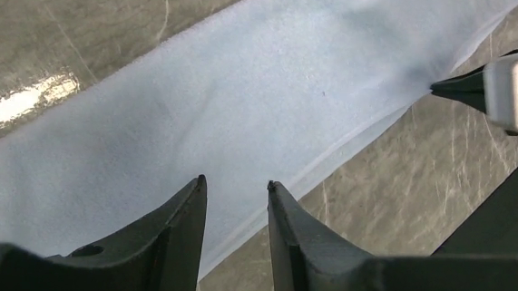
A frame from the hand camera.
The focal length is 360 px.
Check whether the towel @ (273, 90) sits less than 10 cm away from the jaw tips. no
